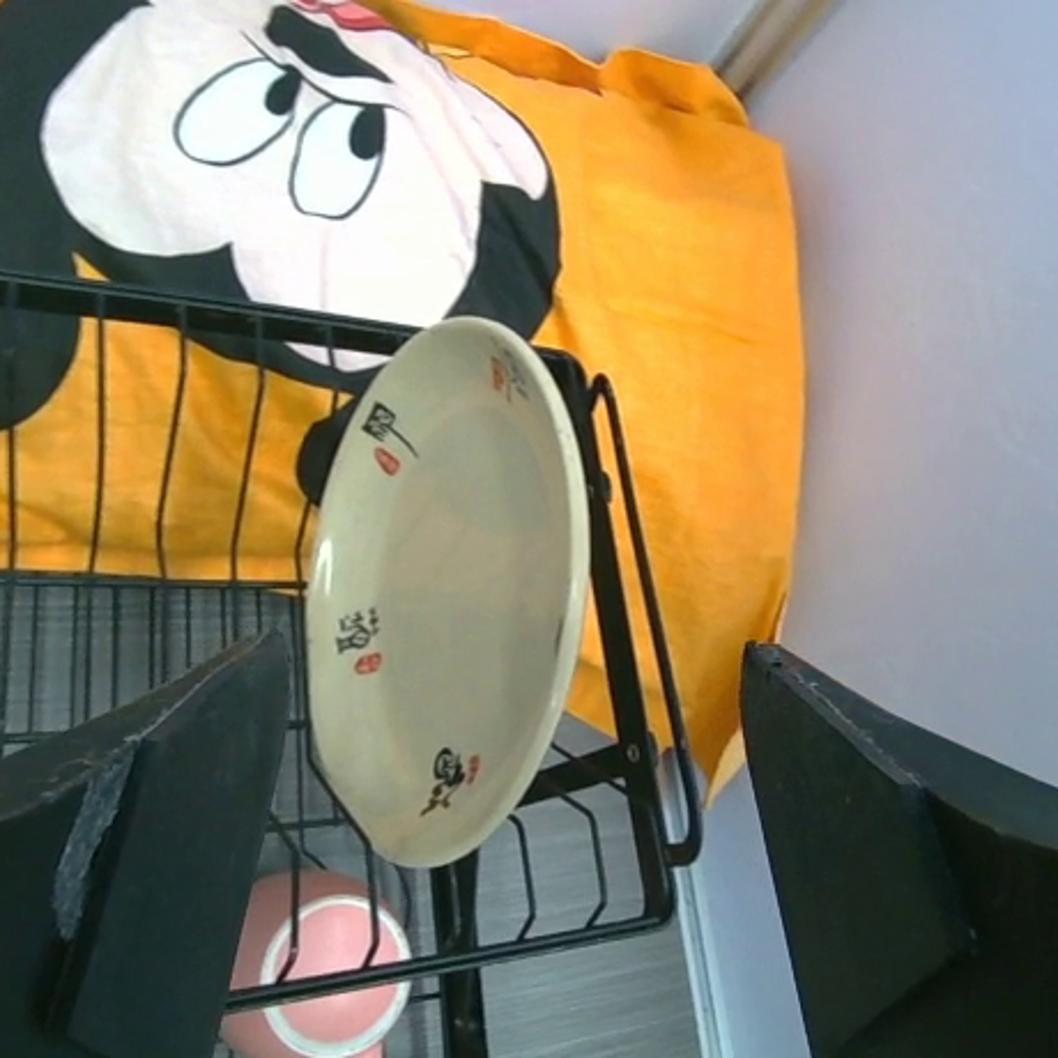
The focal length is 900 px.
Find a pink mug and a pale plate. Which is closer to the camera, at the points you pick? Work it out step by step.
Pink mug: pixel (323, 1036), depth ≈ 32.7 cm
Pale plate: pixel (445, 599), depth ≈ 26.9 cm
Comparison: 26.9 < 32.7
Closer to the camera: pale plate
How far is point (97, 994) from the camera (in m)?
0.09
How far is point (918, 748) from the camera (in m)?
0.10
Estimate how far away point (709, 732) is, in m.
0.55
